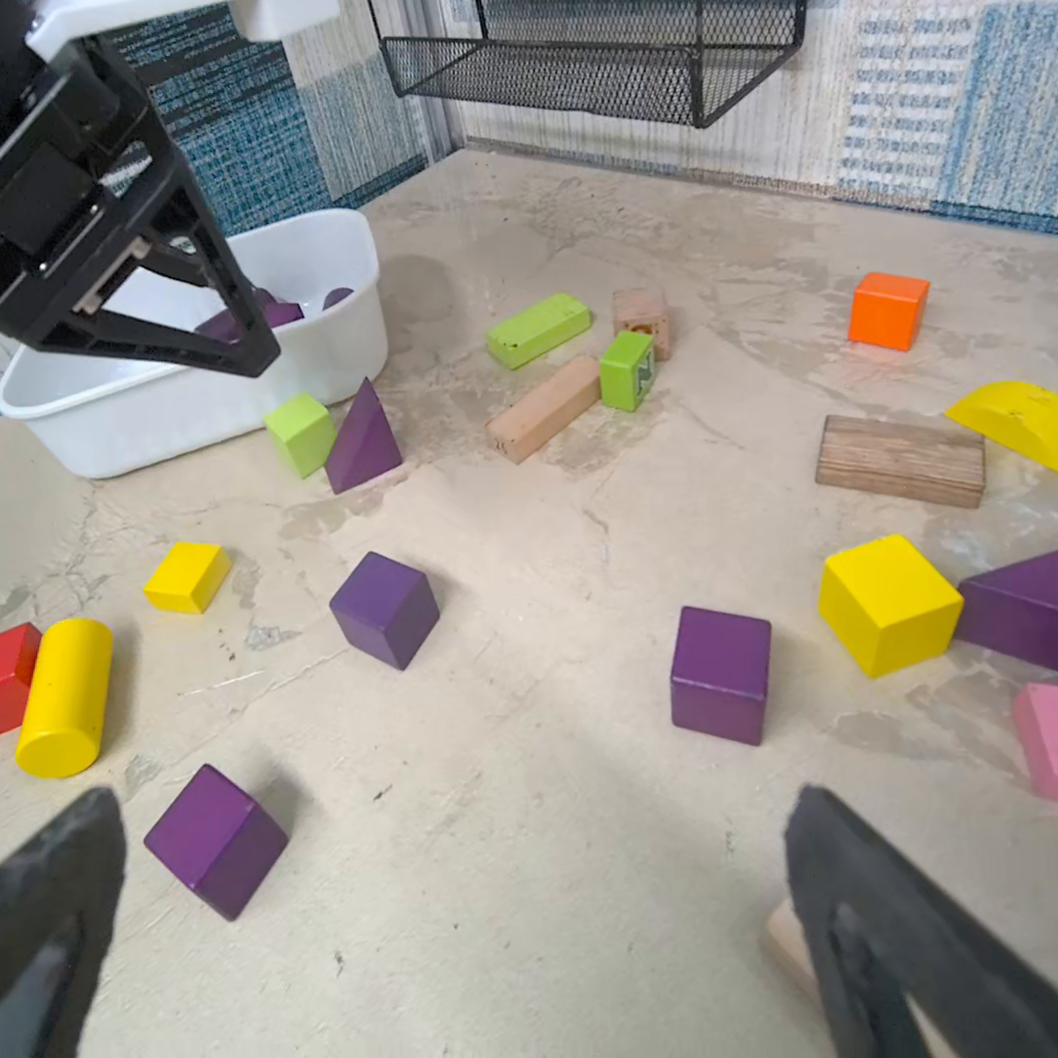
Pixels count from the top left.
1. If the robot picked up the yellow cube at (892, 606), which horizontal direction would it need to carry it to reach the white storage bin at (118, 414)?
left
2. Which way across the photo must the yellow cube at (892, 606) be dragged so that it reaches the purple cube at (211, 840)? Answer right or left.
left
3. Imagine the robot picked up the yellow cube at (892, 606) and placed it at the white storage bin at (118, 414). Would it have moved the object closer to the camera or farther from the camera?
farther
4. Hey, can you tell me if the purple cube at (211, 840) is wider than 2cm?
Yes.
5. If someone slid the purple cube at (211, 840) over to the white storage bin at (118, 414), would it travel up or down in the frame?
up
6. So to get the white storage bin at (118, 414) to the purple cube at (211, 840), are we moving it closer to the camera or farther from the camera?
closer
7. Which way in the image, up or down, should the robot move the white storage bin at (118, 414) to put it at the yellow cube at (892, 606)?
down
